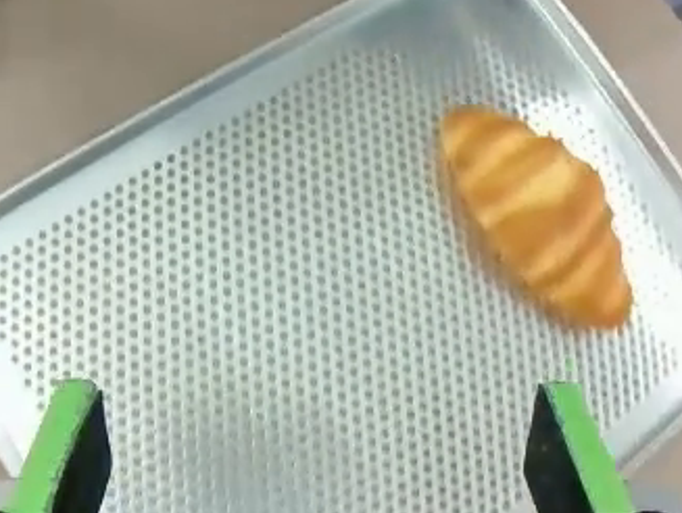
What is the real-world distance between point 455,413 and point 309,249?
11.7cm

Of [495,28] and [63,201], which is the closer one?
[63,201]

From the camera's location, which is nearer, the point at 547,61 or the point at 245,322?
the point at 245,322

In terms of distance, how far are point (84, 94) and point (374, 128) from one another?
6.43 inches

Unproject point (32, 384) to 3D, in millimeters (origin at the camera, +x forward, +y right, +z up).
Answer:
(364, -158, -69)

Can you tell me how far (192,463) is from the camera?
369 mm

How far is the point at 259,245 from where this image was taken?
1.293 ft

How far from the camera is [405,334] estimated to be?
0.396 m

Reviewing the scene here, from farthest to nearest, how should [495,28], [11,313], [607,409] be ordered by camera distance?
[495,28] > [607,409] > [11,313]

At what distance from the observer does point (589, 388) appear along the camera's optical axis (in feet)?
1.319

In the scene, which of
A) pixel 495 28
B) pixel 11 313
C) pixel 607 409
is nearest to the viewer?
pixel 11 313

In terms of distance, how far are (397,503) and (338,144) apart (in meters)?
0.195

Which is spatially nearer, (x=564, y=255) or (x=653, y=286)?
(x=564, y=255)

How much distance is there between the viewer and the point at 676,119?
0.444 meters

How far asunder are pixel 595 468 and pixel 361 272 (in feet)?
0.957

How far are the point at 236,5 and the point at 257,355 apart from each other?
0.656 ft

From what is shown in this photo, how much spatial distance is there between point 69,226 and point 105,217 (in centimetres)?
2.0

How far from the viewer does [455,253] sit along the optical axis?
0.407 meters

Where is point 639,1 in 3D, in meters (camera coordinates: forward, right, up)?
(0.458, 0.201, 0.167)

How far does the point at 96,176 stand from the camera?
0.388m

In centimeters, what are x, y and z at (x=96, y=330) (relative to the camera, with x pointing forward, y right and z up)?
(37.4, -12.5, -4.0)

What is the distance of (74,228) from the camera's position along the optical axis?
0.381 metres

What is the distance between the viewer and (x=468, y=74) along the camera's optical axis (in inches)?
16.86
